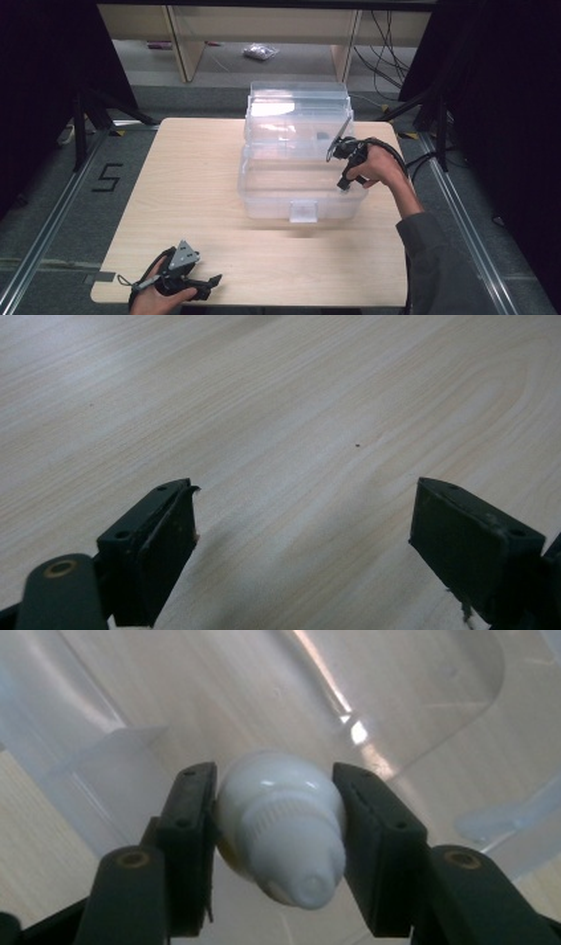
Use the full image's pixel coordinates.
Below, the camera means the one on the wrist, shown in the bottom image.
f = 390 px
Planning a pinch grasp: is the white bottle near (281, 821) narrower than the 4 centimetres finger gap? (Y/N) Y
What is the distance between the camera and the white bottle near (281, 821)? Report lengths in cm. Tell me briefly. About 7.7 centimetres.
